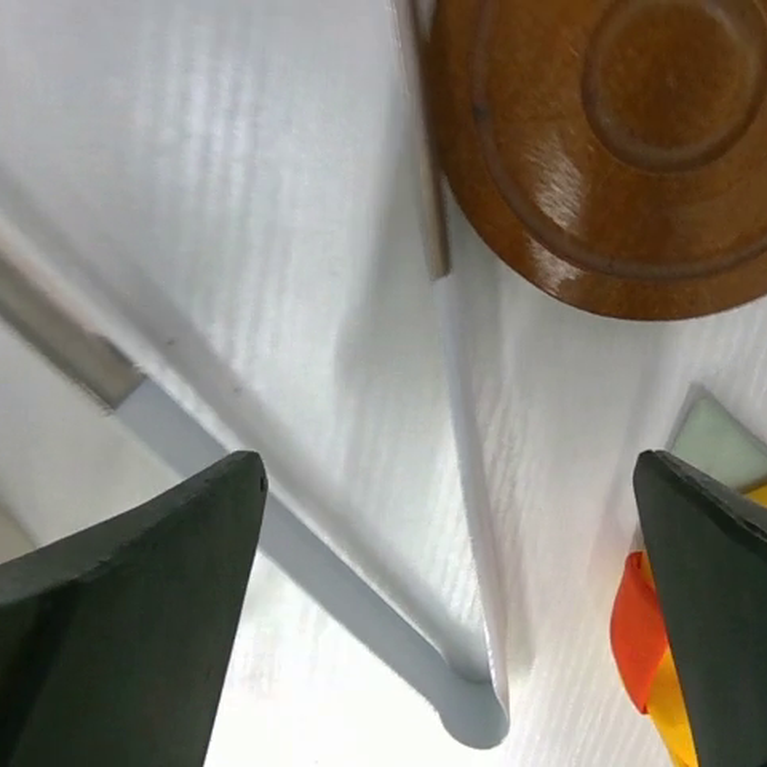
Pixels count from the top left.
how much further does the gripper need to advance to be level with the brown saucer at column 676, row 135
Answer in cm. 5.9
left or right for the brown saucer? right
